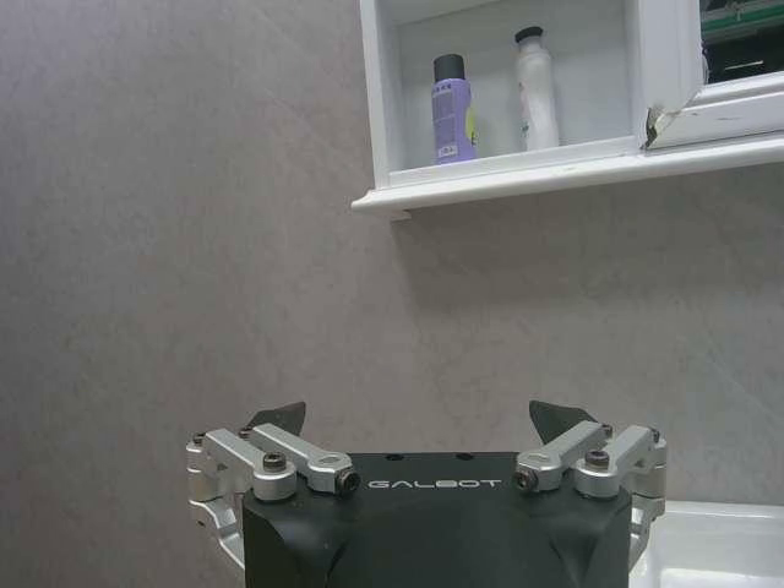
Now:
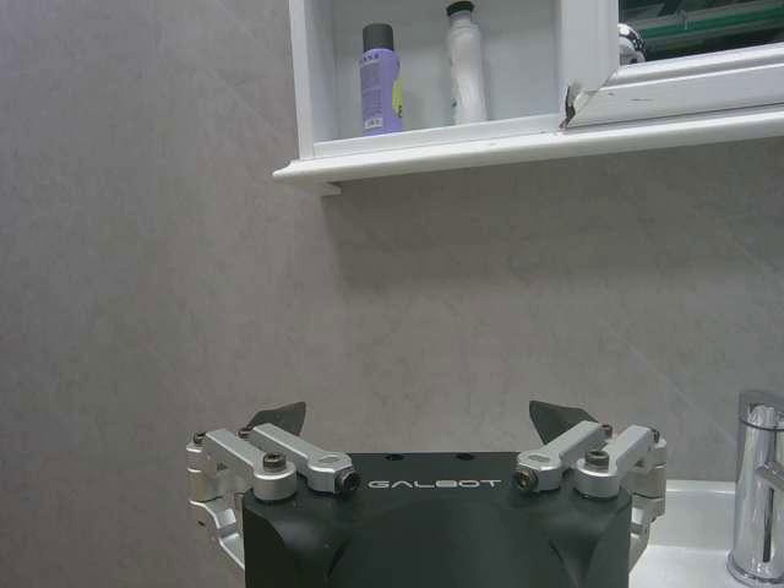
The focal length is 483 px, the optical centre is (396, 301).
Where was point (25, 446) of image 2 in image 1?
[111, 461]
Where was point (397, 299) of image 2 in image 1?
[468, 320]
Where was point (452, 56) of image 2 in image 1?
[522, 82]
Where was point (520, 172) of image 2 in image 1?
[592, 191]
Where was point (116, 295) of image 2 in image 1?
[195, 319]
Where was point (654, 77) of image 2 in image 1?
[742, 95]
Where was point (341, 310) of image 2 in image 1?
[412, 331]
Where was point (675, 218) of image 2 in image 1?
[760, 234]
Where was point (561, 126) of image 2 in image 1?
[642, 148]
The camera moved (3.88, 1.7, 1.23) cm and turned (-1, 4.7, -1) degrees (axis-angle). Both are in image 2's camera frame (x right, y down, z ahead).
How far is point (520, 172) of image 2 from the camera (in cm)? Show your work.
In image 1: (592, 191)
Lens distortion: small
With the camera's turn undone = (592, 191) rotated by (1, -4.7, 1) degrees = (550, 188)
Disparity in x = 550 - 520 = 30 px
Pixels from centre = 550 - 396 = 154 px
Depth = (focal length * move right - pixels from centre * move ahead) / disparity = (483 * 3.88 - 154 * 1.23) / 30 = (1874.04 - 189.42) / 30 = 1684.62 / 30 = 56.2 cm
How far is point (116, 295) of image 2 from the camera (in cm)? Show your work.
In image 1: (195, 319)
Lens distortion: small
With the camera's turn undone = (195, 319) rotated by (1, -4.7, 1) degrees = (147, 307)
Disparity in x = 147 - 116 = 31 px
Pixels from centre = 147 - 396 = -249 px
Depth = (focal length * move right - pixels from centre * move ahead) / disparity = (483 * 3.88 - (-249) * 1.23) / 31 = (1874.04 - (-306.27)) / 31 = 2180.31 / 31 = 70.3 cm
